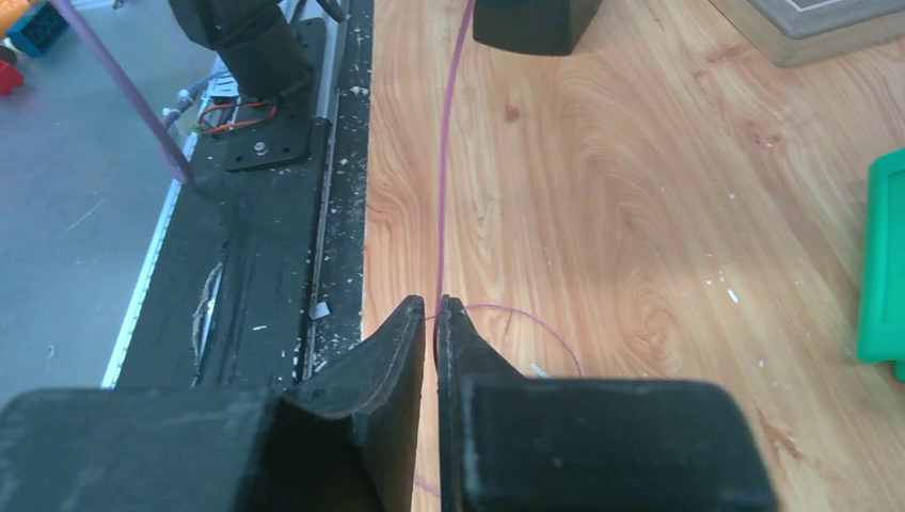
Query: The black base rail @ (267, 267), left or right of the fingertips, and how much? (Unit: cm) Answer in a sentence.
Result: It comes to 11.8 centimetres to the left.
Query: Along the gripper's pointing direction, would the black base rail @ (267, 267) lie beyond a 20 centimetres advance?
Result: No.
